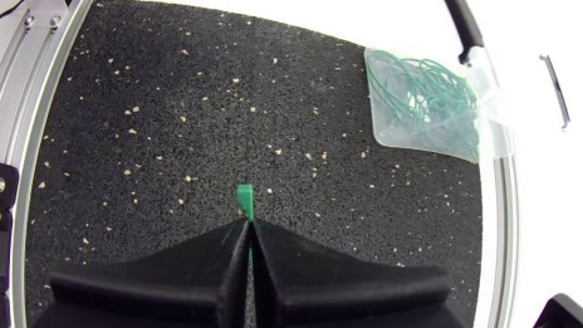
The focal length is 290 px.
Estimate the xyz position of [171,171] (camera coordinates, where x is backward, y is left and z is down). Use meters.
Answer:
(-0.241, 0.107, 0.008)

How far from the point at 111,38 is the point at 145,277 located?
306mm

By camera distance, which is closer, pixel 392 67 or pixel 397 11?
pixel 392 67

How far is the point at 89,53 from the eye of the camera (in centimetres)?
23.1

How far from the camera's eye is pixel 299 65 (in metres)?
0.315

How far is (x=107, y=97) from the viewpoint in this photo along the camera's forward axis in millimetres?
231

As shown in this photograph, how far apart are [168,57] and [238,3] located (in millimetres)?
127

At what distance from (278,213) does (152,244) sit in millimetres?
119

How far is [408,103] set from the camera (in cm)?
32.6

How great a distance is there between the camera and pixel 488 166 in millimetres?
434

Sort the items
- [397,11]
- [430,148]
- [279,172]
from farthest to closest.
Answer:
[397,11] → [430,148] → [279,172]

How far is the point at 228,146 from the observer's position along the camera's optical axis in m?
0.265

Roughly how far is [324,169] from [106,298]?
10.62 inches

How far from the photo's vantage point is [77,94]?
219mm

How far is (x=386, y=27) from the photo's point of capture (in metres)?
0.410

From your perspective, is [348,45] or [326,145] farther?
[348,45]

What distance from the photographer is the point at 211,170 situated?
255 millimetres

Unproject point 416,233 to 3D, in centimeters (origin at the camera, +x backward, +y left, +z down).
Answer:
(-32.4, -15.6, 8.6)

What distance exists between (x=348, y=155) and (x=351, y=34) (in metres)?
0.187

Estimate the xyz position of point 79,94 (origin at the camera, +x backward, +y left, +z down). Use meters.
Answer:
(-0.220, 0.208, -0.068)

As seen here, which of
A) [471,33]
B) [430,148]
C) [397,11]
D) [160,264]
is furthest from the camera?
[397,11]

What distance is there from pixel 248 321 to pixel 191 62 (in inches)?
10.37

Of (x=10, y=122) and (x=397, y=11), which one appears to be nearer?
(x=10, y=122)
